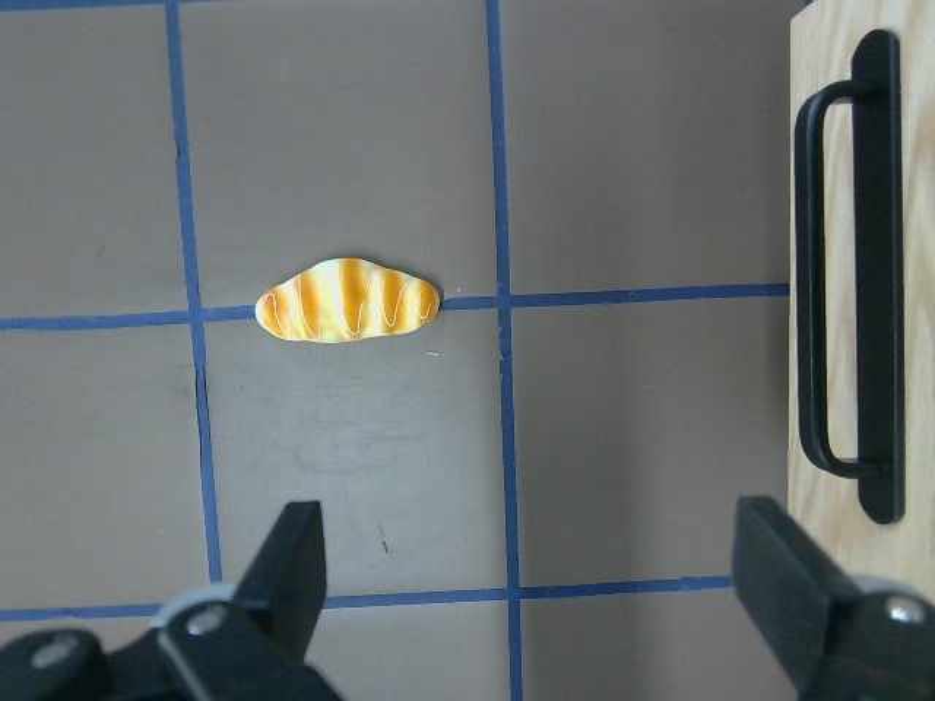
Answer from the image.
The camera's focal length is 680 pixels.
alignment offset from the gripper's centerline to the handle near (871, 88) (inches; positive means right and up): [6.3, 4.8]
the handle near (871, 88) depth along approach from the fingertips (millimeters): 180
